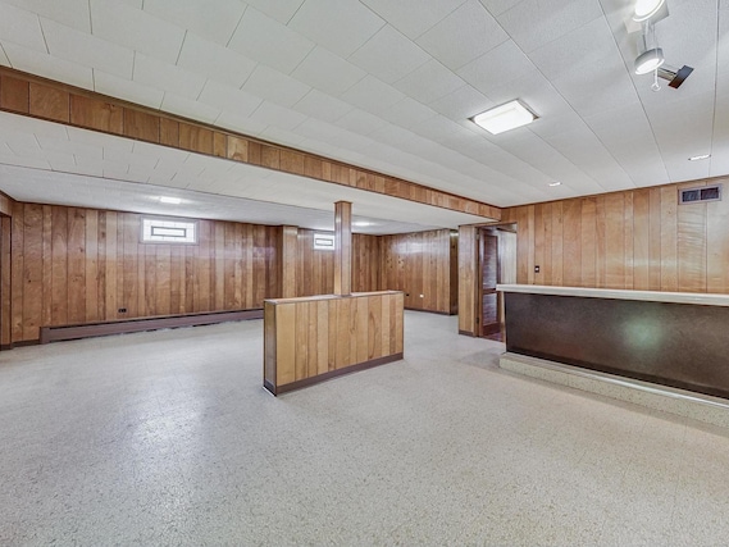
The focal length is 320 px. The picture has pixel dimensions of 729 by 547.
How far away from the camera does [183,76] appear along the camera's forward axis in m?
1.83

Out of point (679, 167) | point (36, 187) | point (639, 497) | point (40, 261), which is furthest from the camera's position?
point (40, 261)

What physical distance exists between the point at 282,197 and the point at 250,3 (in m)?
3.05

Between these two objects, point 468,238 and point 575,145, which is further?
point 468,238

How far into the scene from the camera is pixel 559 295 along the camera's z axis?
12.2ft

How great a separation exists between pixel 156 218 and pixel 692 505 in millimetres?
8189

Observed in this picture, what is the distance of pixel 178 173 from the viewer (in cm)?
322

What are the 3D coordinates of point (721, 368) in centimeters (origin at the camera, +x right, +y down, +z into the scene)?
(323, 86, 268)

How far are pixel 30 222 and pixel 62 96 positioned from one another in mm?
5083

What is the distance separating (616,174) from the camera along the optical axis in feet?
11.6

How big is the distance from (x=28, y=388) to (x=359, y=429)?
12.2ft

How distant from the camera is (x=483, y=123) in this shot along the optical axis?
7.56 feet

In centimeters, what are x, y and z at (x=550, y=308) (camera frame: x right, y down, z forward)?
(233, 43, 382)

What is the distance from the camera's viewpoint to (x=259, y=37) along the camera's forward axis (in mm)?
1506

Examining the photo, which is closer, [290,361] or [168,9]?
[168,9]

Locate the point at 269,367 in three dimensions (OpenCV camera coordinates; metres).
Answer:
(-1.03, 1.03, 3.54)

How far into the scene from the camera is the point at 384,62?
166 cm

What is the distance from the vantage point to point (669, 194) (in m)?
3.89

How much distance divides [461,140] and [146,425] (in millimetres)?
3597

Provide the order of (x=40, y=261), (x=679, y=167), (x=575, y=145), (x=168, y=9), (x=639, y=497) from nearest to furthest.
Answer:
(x=168, y=9), (x=639, y=497), (x=575, y=145), (x=679, y=167), (x=40, y=261)

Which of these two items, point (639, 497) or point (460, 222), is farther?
point (460, 222)

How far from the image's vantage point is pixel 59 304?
580cm

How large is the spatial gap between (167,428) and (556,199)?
568 cm
